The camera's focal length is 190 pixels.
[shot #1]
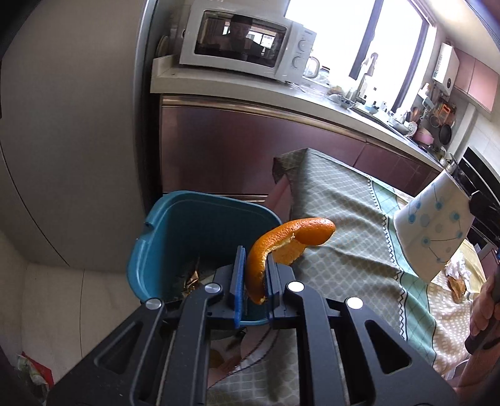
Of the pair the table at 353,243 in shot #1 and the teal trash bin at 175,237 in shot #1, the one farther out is the teal trash bin.
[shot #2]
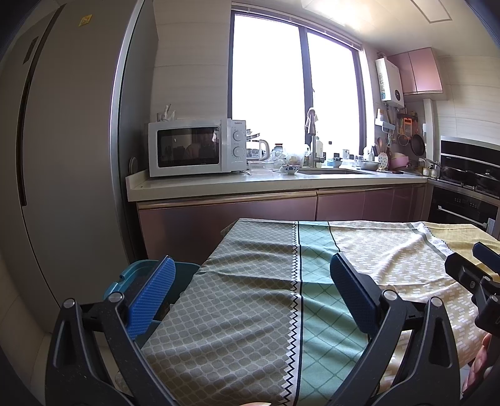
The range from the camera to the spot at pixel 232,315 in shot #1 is 0.064 m.
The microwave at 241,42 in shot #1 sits 0.468 m from the camera.
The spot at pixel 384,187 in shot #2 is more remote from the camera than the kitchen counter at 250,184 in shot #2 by 0.284 m.
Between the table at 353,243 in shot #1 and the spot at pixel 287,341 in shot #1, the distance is 0.160 m.
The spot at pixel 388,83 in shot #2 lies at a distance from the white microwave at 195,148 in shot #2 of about 2.005 m.
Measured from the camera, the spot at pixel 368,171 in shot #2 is 1.299 m away.
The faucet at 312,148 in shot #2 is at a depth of 1.316 m.
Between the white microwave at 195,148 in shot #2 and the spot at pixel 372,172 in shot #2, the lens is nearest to the white microwave at 195,148 in shot #2.
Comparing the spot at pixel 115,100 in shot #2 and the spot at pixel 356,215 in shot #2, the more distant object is the spot at pixel 356,215 in shot #2.
